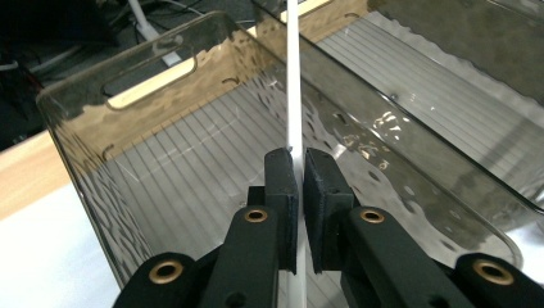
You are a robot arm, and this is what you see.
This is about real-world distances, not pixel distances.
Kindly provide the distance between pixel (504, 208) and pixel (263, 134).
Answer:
Around 0.178 metres
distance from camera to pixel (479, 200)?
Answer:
Around 0.163 metres
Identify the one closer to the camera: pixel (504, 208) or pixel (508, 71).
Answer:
Pixel (504, 208)
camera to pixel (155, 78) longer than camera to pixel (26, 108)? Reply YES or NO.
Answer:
NO
